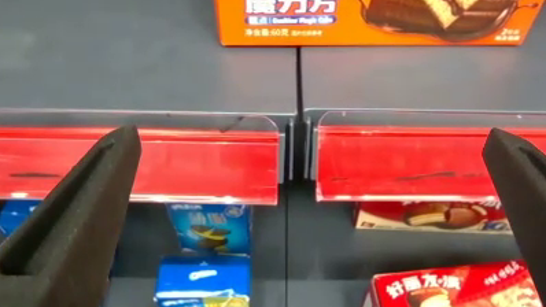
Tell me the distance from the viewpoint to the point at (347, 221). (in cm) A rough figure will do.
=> 66 cm
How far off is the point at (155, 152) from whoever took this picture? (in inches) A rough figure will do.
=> 9 in
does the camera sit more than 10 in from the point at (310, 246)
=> yes
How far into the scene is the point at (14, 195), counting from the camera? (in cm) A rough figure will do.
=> 25 cm
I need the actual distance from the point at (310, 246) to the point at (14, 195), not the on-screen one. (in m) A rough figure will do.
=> 0.45 m
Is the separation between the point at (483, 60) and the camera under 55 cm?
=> yes
